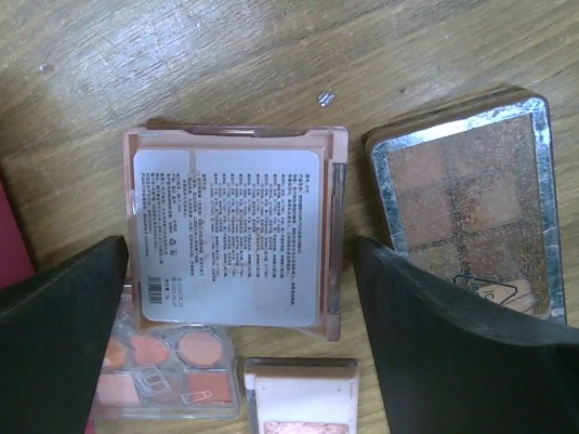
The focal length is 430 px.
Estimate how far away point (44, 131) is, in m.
0.147
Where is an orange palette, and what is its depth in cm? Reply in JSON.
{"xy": [167, 375], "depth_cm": 17.6}
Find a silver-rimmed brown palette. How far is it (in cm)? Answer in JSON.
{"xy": [468, 213], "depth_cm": 13.6}
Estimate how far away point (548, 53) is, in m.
0.124
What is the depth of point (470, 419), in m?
0.070
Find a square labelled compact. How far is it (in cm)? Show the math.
Position in the image: (232, 198)
Endpoints: (128, 230), (340, 234)
Span in the image = sqrt((340 - 128)^2 + (234 - 230)^2) = 212 px
True span: about 6.8 cm
Distance from the camera = focal length * true span / span in the image = 430 * 6.8 / 212 = 13.8 cm
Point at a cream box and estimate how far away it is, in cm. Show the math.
Position in the image: (301, 403)
Endpoints: (249, 402), (357, 402)
Span in the image = 357 - 249 = 108 px
True span: about 4.4 cm
Distance from the camera = focal length * true span / span in the image = 430 * 4.4 / 108 = 17.5 cm
